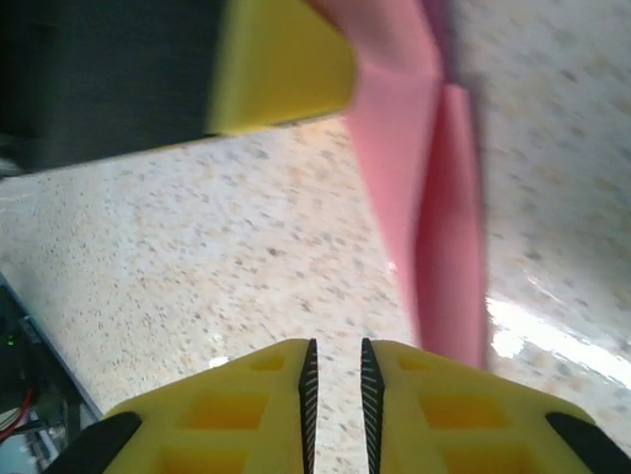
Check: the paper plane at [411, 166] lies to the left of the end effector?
no

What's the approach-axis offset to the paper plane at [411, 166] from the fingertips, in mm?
approx. 51 millimetres

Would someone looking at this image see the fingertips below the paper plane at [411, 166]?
yes

